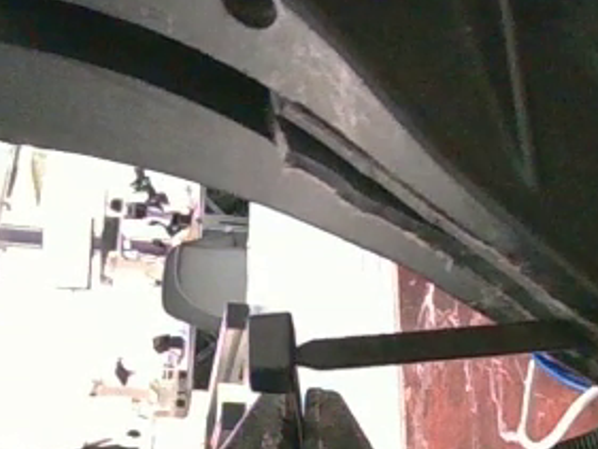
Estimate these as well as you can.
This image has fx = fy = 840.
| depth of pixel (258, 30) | 4.6 inches |
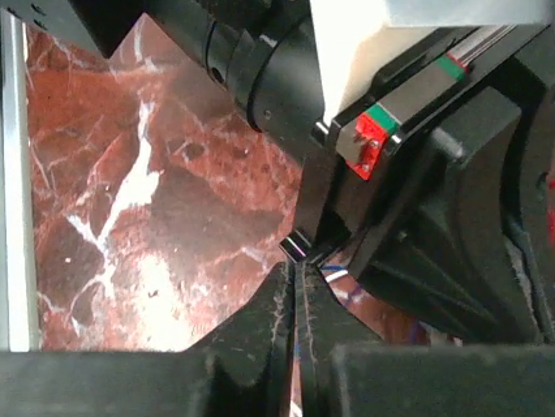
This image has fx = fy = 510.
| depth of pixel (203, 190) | 10.1 inches |
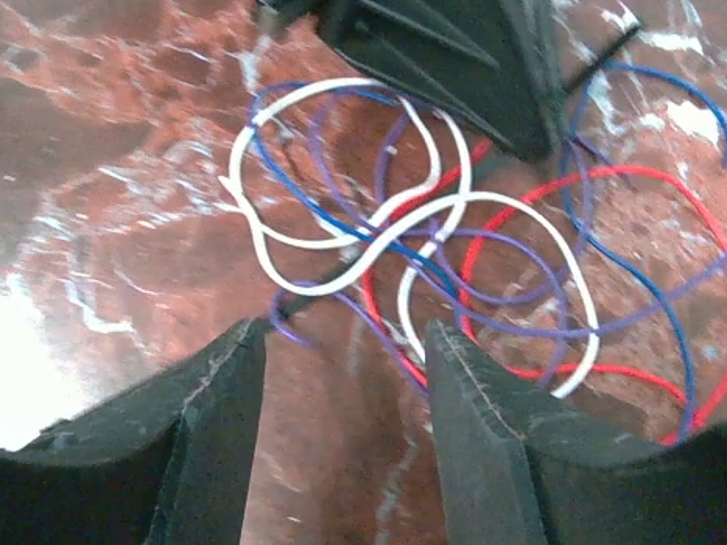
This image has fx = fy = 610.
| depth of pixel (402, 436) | 7.6 inches |
